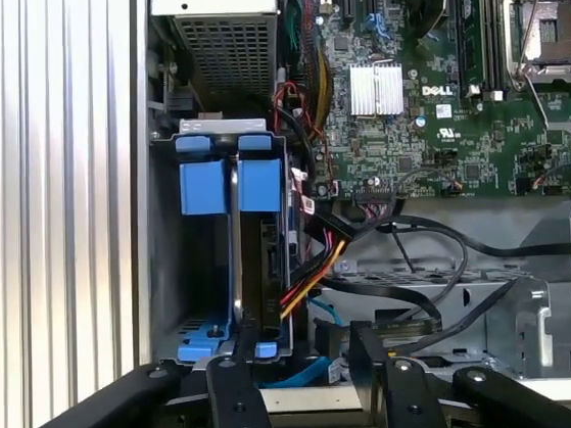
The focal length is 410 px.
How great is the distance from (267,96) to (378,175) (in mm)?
115

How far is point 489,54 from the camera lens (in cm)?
33.8

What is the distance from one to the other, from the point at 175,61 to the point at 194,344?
158mm

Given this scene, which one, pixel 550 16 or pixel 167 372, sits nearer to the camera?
pixel 167 372

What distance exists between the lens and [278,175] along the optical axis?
207mm

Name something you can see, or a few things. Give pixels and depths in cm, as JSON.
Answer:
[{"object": "power-supply box", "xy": [224, 47], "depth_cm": 23.6}]

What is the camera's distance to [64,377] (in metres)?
0.341

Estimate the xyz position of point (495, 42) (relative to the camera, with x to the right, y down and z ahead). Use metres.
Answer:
(0.179, -0.146, 0.346)

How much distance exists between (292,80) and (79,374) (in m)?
0.313

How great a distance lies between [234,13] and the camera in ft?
0.657

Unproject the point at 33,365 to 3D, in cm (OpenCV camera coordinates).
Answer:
(-21.9, 13.1, 34.0)

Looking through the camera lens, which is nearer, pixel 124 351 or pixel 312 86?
pixel 312 86

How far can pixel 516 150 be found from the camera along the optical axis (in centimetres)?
35.9

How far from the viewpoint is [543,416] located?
86 mm

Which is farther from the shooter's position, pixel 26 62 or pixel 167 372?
pixel 26 62

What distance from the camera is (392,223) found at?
342mm

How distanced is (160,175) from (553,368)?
22.1 cm

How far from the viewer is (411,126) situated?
353mm
